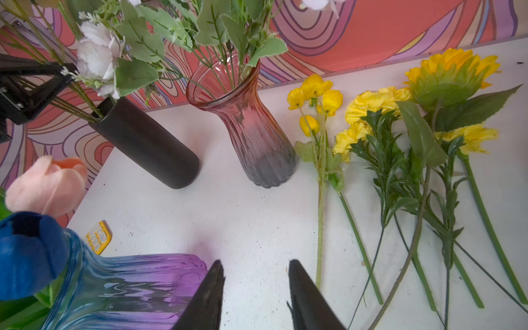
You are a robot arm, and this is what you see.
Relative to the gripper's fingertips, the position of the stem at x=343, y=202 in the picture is higher.
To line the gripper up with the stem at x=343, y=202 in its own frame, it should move 0.144 m to the right and 0.099 m down.
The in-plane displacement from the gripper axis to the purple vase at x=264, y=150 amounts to 0.014 m to the right and 0.026 m down.
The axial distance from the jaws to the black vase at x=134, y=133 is 0.268 m.
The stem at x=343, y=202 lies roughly 0.254 m from the fingertips.
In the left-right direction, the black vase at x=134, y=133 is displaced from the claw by 0.227 m to the left.
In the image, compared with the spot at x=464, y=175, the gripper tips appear lower.
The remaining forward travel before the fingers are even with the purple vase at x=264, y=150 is 0.213 m.
